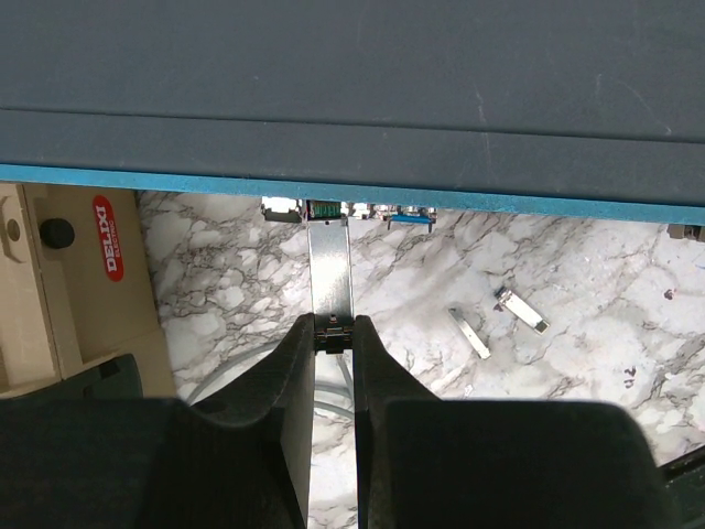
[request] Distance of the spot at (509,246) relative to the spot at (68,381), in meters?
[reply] approx. 0.374 metres
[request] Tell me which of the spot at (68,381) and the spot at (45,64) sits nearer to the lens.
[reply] the spot at (45,64)
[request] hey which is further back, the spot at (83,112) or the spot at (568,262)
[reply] the spot at (568,262)
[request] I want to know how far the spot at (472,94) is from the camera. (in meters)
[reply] approx. 0.111 metres
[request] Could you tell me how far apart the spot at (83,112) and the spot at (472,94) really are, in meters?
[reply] approx. 0.109 metres
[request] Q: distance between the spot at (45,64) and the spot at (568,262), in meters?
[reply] approx. 0.406 metres
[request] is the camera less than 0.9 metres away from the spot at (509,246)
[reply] yes
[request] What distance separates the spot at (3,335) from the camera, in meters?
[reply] approx. 0.275 metres
